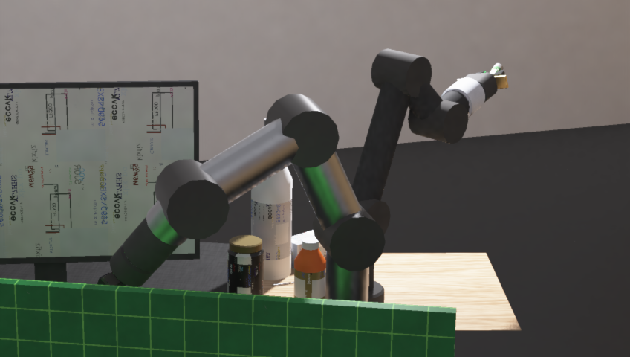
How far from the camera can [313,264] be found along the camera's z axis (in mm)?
2635

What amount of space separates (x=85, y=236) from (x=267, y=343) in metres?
0.568

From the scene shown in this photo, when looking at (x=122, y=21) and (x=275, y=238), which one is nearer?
(x=275, y=238)

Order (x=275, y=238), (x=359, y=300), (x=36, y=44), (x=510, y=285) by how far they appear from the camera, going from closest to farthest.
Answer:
(x=359, y=300) → (x=275, y=238) → (x=510, y=285) → (x=36, y=44)

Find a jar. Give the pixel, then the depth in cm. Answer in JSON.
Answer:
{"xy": [245, 265], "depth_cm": 265.4}

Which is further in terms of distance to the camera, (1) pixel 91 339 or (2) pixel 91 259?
(2) pixel 91 259

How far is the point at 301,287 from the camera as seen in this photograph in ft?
8.694

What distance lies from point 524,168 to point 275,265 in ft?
9.847

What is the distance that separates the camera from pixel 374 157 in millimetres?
2613

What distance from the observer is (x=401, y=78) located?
2.593 m

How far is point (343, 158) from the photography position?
18.823ft

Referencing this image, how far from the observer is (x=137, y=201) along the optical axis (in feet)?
8.457

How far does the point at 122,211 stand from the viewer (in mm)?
2580

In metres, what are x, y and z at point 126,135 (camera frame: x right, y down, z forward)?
(-0.319, -0.072, 2.539)

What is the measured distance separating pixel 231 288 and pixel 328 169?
1.274 ft

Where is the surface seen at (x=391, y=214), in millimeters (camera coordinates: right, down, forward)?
(264, 124, 5144)

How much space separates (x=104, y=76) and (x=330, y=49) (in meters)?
0.877

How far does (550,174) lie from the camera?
5.598 m
